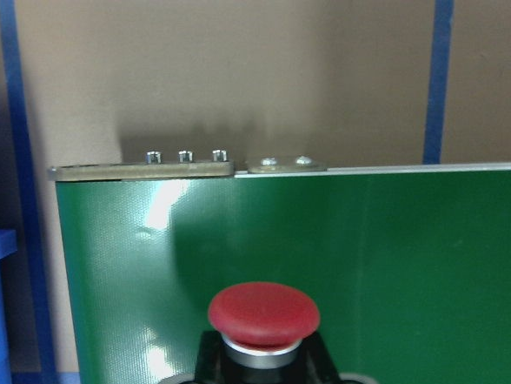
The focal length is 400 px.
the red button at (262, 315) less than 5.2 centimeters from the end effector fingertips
Yes.
